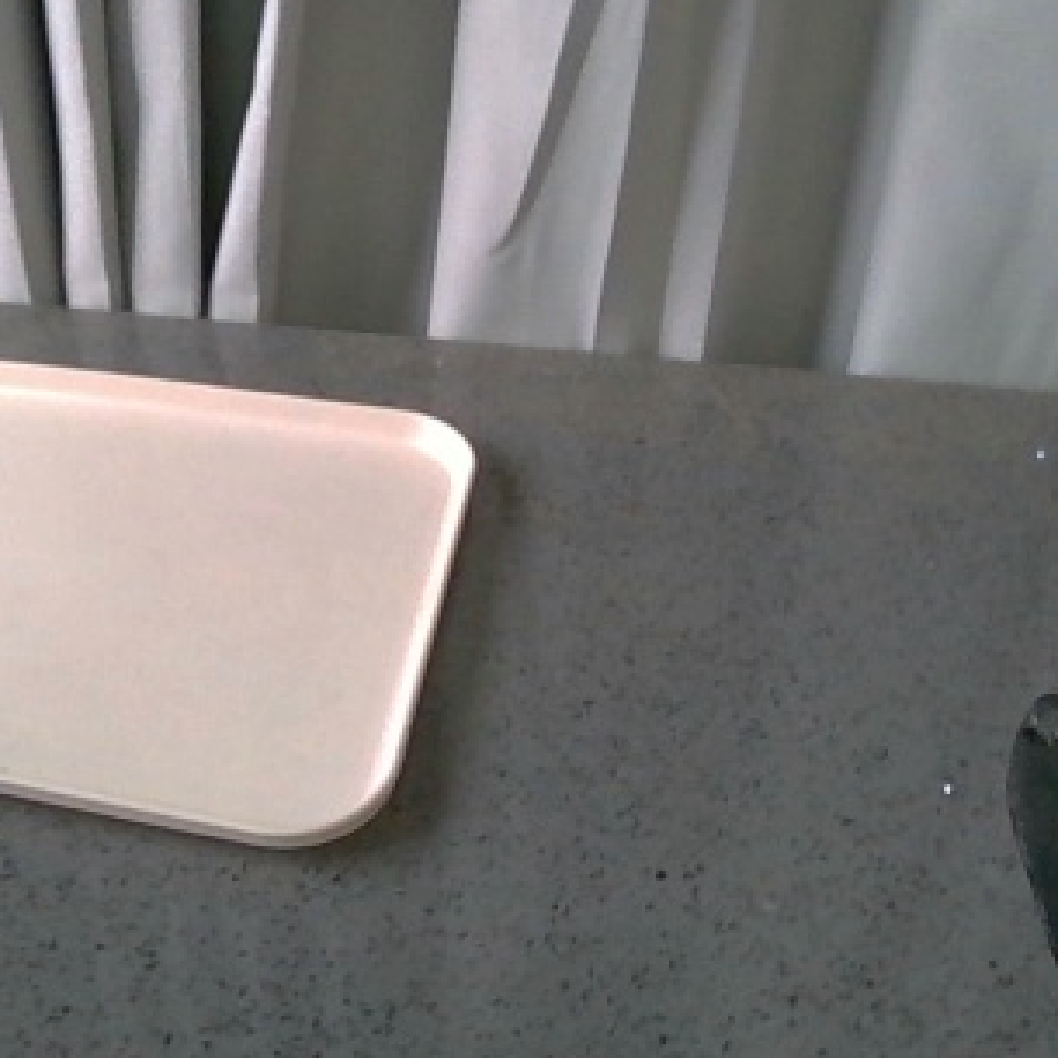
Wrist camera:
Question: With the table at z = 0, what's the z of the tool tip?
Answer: 9.7 inches.

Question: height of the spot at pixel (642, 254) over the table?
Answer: 2.3 inches.

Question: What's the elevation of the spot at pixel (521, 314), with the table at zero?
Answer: 0.8 inches.

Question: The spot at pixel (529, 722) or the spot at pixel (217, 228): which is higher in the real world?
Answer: The spot at pixel (217, 228).

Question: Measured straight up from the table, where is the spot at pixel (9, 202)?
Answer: 2.3 inches.

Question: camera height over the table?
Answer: 12.5 inches.

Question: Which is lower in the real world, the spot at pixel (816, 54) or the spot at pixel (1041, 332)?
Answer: The spot at pixel (1041, 332).

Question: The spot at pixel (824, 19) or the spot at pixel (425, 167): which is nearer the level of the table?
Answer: The spot at pixel (425, 167).

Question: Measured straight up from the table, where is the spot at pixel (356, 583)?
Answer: 0.0 inches.

